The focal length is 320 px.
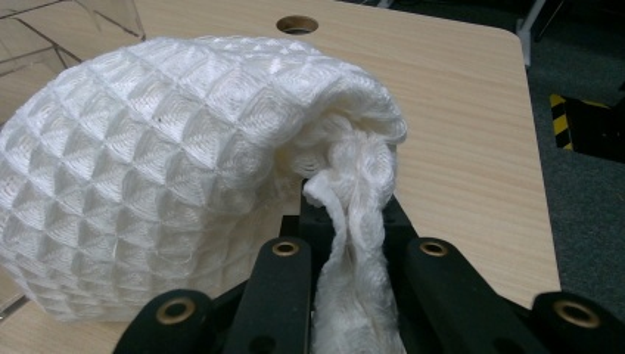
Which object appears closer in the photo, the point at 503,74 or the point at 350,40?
the point at 503,74

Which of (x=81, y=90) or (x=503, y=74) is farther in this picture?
(x=503, y=74)

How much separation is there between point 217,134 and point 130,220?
35 millimetres

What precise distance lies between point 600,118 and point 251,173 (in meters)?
1.659

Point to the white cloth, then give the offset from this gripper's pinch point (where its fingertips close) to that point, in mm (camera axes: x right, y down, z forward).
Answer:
(183, 183), offset (-42, -5, -31)

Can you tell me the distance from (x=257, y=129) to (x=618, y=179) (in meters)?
1.425

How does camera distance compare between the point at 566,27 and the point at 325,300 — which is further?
the point at 566,27

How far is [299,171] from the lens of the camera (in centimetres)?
9.7

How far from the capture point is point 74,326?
6.43 inches

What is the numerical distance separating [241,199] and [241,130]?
21 mm

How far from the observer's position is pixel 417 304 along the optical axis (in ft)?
0.220

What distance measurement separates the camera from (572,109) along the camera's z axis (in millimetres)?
1286

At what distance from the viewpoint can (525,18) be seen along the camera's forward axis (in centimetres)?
164.4

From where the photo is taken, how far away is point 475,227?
206 millimetres

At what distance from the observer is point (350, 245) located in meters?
0.080

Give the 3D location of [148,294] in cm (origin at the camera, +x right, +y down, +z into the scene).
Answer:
(-5.6, 4.0, 10.9)

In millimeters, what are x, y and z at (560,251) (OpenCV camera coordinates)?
(698, 209, 891)

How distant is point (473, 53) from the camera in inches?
13.58
